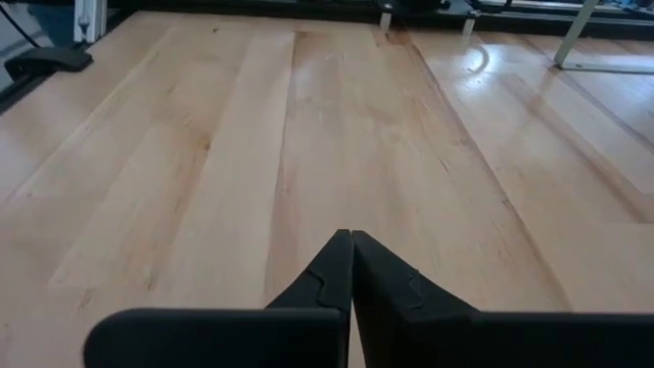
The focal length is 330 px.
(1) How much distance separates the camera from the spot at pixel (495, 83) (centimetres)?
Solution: 31.7 centimetres
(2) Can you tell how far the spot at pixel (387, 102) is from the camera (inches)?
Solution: 10.8 inches
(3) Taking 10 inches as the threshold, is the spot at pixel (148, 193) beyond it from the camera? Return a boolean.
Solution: False
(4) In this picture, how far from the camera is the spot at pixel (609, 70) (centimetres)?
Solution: 36.1 centimetres
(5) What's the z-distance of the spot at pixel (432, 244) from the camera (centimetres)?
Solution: 16.8 centimetres
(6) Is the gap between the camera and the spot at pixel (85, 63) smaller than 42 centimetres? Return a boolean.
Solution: True
